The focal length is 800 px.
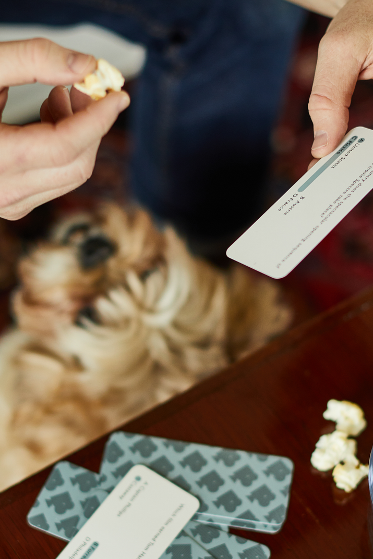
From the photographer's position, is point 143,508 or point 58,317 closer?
point 143,508

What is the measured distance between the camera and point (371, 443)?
714mm

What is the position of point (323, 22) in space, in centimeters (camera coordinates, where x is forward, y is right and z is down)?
(174, 29, -55)

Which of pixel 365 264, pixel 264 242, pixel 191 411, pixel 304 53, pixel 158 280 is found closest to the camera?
pixel 264 242

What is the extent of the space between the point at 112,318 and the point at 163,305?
0.21ft

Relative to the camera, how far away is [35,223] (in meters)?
1.49

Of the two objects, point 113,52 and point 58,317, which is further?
point 113,52

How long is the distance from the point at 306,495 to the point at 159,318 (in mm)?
365

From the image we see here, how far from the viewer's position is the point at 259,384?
76 cm

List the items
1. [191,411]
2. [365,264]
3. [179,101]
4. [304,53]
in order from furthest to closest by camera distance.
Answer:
[304,53] → [365,264] → [179,101] → [191,411]

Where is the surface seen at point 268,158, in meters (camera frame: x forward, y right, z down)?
(1.38, 0.14, -0.21)

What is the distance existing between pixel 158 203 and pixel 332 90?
2.26 ft

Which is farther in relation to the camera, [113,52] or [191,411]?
[113,52]

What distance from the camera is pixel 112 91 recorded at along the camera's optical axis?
67cm

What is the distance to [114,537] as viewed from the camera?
655 mm

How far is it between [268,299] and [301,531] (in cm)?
49

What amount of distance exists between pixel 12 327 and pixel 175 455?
570 millimetres

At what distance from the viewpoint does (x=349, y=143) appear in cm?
70

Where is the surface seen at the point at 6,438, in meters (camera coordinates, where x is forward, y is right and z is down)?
(1.02, -0.23, 0.21)

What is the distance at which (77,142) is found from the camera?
2.04 ft

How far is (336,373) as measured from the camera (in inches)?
30.0

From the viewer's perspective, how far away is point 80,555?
0.65 meters

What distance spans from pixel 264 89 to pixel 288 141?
333mm
